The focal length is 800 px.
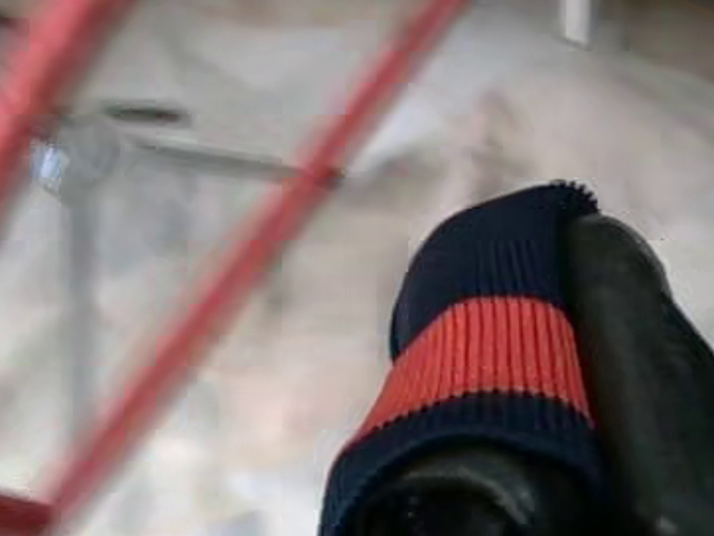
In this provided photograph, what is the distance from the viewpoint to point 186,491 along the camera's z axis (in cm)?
83.9

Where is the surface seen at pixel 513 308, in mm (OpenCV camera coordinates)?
(14, 3, 68)

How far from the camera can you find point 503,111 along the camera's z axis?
99.2 cm

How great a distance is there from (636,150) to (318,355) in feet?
1.430

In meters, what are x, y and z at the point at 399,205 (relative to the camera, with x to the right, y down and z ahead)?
(0.053, -0.075, 0.952)

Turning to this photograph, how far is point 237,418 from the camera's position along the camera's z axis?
86.6cm

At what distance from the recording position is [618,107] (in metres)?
0.952

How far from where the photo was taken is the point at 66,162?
0.692m

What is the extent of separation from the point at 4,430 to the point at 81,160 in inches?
14.78

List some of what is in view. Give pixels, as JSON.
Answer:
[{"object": "red hanger", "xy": [73, 71]}]

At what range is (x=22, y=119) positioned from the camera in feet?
0.275

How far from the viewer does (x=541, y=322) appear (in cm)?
6.8

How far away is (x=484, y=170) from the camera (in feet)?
3.119
